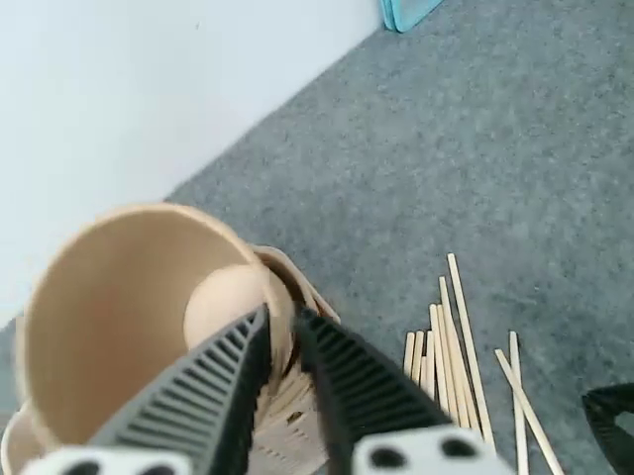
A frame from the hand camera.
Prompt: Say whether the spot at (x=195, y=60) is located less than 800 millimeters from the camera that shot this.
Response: Yes

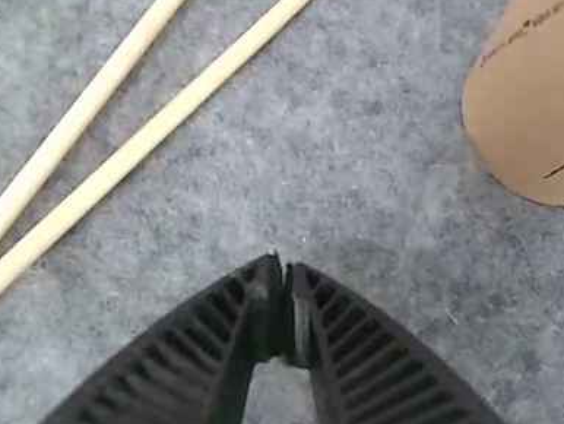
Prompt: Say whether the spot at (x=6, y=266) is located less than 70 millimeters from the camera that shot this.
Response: No

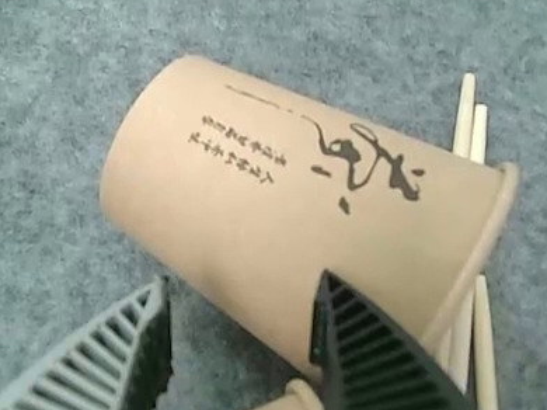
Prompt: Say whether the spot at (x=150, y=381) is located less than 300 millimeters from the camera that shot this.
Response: Yes

